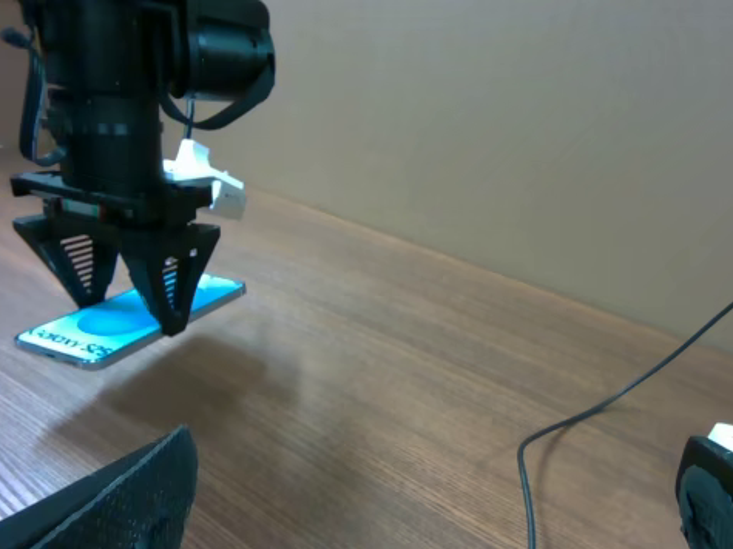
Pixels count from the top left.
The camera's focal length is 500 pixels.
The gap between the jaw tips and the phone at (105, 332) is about 310 millimeters.
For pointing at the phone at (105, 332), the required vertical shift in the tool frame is down.
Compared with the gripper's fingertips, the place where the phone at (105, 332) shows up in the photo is higher.
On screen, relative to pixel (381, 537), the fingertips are higher.
